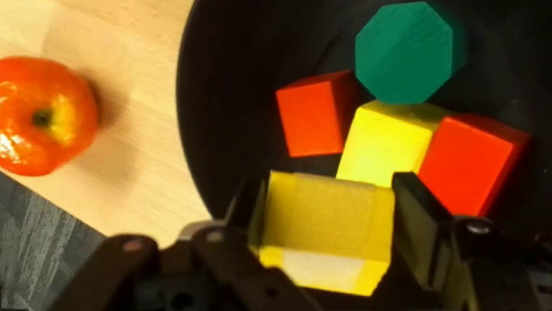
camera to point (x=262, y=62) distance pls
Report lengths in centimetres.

23.4 centimetres

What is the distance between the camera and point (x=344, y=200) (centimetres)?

15.5 centimetres

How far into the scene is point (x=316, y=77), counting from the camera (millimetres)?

232 millimetres

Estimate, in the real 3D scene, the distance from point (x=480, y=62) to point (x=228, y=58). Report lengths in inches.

4.3 inches

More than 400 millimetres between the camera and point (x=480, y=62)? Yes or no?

no

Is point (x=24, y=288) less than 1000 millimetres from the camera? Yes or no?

no

